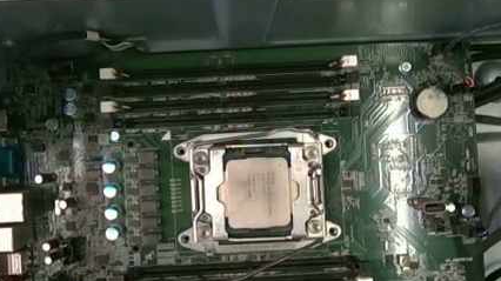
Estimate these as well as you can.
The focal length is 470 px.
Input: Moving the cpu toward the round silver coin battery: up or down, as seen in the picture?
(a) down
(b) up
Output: b
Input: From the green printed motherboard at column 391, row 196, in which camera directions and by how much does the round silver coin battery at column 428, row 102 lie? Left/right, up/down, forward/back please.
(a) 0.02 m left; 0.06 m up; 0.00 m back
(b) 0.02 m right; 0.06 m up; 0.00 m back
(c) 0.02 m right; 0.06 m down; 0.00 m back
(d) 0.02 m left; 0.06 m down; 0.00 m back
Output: b
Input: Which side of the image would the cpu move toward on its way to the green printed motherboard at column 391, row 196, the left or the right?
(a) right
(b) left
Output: a
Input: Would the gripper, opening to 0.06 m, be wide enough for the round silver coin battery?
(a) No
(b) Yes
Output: b
